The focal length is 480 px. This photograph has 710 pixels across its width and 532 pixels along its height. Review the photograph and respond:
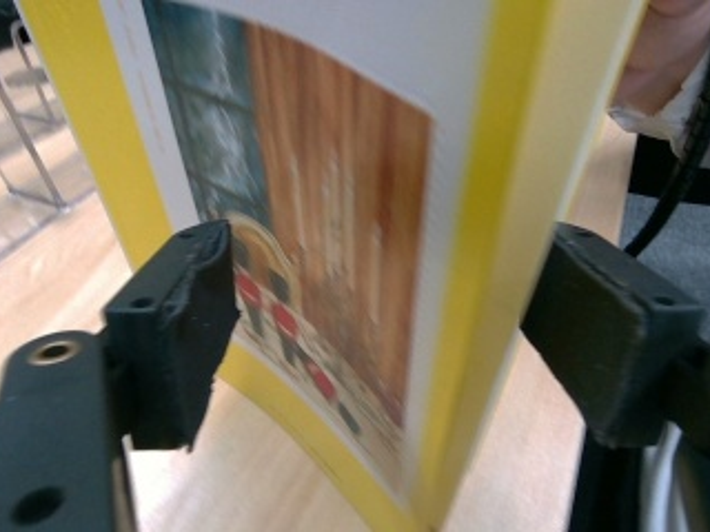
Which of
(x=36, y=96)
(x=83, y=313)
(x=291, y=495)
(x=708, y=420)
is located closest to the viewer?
(x=708, y=420)

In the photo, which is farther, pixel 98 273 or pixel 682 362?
pixel 98 273

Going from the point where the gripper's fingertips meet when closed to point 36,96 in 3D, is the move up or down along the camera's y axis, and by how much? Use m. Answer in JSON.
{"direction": "up", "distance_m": 0.149}

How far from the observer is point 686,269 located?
3.754 feet

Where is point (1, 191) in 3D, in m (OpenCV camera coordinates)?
(-0.231, -0.048, 0.308)

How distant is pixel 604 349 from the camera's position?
74 millimetres

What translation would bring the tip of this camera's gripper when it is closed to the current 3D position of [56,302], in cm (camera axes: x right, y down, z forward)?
(-16.0, 1.7, 12.9)

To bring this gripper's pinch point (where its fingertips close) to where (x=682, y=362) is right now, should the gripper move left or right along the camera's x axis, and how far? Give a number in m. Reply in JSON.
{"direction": "right", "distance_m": 0.038}

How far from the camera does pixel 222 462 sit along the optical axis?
18.2cm

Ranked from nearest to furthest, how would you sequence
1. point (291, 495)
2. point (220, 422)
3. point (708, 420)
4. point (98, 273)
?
point (708, 420), point (291, 495), point (220, 422), point (98, 273)

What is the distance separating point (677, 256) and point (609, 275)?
1333 millimetres

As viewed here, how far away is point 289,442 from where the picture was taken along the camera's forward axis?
18.8 centimetres

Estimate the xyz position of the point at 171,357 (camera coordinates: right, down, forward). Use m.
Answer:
(-0.028, 0.014, 0.072)

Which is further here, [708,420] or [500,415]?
[500,415]

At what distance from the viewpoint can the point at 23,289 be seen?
0.247 meters

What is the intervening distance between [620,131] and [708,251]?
105.5 cm

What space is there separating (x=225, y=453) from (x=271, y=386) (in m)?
0.035

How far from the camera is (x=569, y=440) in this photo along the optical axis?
0.189m

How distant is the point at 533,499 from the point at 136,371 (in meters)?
0.155

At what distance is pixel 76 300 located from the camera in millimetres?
241

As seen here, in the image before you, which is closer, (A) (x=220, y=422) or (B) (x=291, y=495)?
(B) (x=291, y=495)

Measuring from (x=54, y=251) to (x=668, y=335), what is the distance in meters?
0.293

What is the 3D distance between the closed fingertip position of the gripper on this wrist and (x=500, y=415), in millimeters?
115

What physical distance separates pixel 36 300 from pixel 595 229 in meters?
0.310

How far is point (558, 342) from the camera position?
88mm

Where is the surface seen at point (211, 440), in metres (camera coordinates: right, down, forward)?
(-0.057, 0.069, 0.189)

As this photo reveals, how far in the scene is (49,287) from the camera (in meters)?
0.248
